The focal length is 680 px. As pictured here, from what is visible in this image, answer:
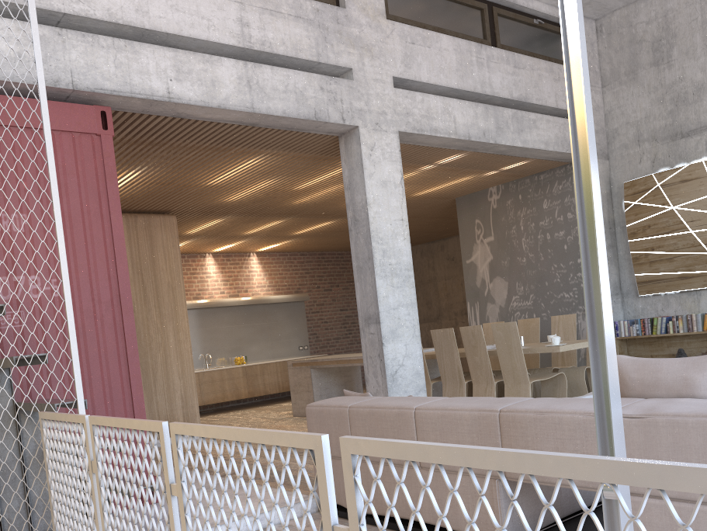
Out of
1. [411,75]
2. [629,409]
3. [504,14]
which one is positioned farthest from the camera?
[504,14]

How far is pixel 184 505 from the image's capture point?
2.26m

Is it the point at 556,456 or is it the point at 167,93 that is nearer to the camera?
the point at 556,456

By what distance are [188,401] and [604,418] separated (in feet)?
26.1

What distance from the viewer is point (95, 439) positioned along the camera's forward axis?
2.97m

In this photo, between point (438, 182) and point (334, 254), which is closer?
point (438, 182)

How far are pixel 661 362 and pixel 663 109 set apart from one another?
22.7 feet

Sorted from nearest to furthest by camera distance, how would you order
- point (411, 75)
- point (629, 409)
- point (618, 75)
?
1. point (629, 409)
2. point (411, 75)
3. point (618, 75)

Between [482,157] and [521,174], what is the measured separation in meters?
1.59

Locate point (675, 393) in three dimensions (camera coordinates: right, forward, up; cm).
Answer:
(145, 304, -58)

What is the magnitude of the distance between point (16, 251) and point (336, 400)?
250 cm

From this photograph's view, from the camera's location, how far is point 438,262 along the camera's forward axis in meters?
16.6

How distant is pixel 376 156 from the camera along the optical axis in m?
6.97

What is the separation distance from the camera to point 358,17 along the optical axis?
708cm

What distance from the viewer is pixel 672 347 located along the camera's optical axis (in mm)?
8927

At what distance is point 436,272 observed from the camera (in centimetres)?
1669

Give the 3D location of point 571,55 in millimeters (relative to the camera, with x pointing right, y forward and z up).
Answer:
(725, 2391, 690)

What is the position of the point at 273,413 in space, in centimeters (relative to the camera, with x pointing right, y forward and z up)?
(-141, 1180, -261)

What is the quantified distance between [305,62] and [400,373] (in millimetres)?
3097

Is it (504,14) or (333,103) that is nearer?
(333,103)

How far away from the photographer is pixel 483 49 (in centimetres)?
826

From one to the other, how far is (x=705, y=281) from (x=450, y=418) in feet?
20.4

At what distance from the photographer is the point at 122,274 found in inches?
207
